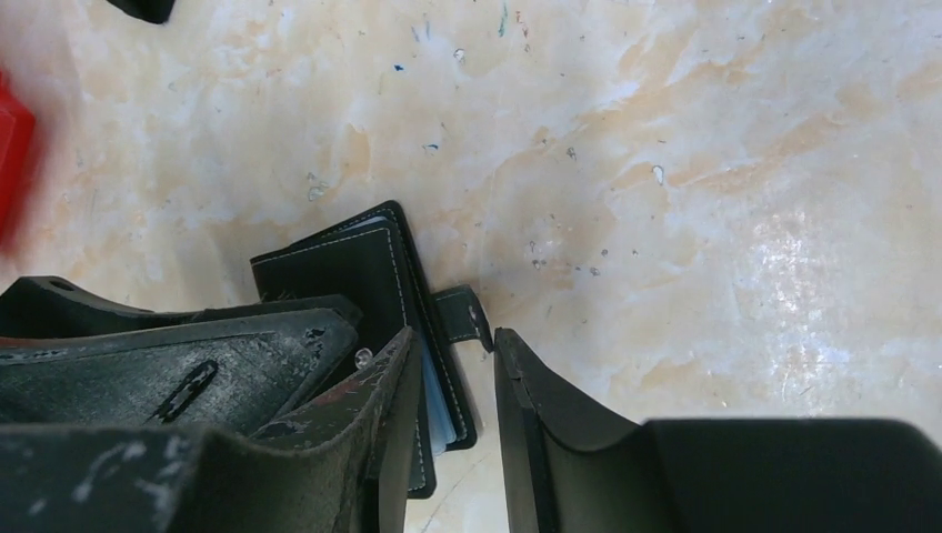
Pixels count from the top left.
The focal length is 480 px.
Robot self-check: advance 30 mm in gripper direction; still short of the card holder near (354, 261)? Yes
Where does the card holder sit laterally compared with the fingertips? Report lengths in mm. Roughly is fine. 42 left
